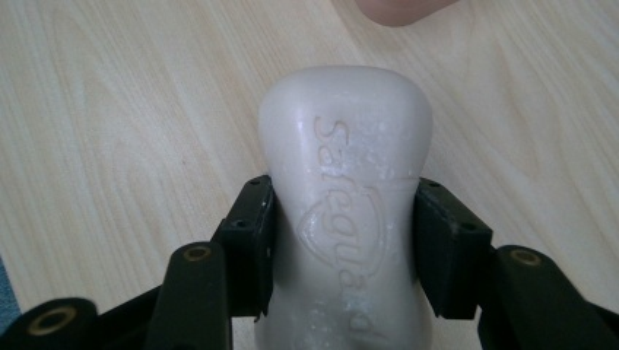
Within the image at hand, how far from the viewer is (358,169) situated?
0.067 meters

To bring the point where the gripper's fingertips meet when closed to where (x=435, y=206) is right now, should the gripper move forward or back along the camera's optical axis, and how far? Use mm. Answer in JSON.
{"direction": "back", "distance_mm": 38}

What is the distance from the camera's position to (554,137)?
0.147 meters

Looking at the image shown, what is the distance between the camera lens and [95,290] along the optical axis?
0.469 ft

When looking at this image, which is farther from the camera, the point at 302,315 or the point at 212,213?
the point at 212,213

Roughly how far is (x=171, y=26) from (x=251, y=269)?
0.144m

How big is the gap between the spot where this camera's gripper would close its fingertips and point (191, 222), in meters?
0.073

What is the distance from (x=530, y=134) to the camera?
14.7 cm

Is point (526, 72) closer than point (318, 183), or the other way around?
point (318, 183)

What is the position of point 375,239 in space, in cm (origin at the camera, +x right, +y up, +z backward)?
(1.4, -1.4, -6.8)

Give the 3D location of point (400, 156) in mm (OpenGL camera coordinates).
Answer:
(20, 4, -67)

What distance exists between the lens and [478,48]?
0.506ft

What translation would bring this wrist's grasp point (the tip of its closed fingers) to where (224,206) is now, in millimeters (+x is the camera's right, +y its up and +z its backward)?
(-48, -6, -34)

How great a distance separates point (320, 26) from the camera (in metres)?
0.157

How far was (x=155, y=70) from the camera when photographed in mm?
157

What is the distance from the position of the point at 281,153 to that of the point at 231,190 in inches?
3.19

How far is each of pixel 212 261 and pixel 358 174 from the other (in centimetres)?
3.5

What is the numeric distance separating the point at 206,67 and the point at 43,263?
0.119 m

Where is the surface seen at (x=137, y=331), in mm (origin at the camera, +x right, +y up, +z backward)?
(-34, -31, -62)

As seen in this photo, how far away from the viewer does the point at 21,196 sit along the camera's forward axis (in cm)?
15.0

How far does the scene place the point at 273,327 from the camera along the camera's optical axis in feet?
0.246

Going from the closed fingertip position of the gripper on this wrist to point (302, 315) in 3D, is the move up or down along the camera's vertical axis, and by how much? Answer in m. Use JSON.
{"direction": "down", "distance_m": 0.022}

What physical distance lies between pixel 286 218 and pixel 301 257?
0.010m

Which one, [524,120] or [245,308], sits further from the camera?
[524,120]
